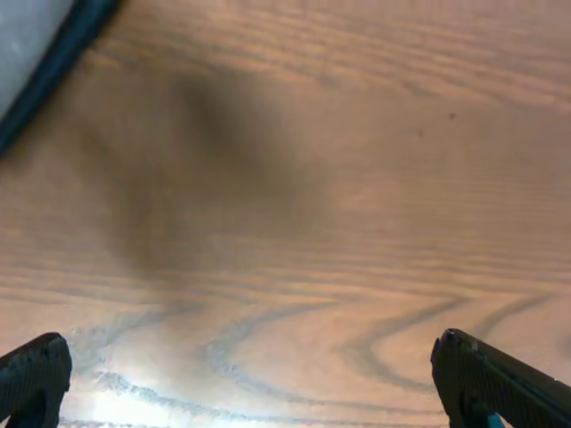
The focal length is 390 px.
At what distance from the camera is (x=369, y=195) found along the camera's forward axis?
1.065ft

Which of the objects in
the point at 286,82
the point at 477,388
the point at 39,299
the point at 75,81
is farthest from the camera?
the point at 286,82

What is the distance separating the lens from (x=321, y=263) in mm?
303

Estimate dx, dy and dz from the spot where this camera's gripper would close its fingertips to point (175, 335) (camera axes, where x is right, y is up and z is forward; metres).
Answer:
(-0.068, -0.051, 0.169)

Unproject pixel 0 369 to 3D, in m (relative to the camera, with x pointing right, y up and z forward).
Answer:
(-0.053, -0.029, 0.067)

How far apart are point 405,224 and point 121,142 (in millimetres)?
234

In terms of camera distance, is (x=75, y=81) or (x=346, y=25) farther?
(x=346, y=25)

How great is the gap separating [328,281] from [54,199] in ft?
0.687

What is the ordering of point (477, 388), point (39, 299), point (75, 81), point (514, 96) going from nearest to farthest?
point (477, 388) → point (39, 299) → point (75, 81) → point (514, 96)

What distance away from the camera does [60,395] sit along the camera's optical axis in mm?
87

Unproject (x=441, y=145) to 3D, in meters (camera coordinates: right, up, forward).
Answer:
(0.137, 0.060, 0.353)

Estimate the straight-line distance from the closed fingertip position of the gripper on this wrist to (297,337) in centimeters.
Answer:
20.1

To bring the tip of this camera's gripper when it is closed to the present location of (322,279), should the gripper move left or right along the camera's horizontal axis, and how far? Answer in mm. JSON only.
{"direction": "right", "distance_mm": 37}

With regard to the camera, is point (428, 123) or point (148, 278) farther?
point (428, 123)

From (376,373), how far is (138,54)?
1.009 ft

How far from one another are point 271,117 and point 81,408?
0.250 m

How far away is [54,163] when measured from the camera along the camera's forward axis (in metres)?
0.262

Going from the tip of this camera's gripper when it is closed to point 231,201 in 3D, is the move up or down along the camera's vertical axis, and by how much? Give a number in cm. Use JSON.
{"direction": "up", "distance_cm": 4.3}

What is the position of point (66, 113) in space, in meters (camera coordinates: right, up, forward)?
(-0.161, 0.074, 0.270)

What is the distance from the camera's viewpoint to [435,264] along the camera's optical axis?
0.329 m

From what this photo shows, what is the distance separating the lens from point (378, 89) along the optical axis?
346 millimetres

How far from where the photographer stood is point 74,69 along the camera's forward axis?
0.910 feet

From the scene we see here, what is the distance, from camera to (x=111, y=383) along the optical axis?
24.7cm

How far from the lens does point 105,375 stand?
0.247 meters

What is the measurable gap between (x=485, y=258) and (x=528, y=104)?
0.536ft

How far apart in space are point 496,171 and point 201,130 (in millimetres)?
265
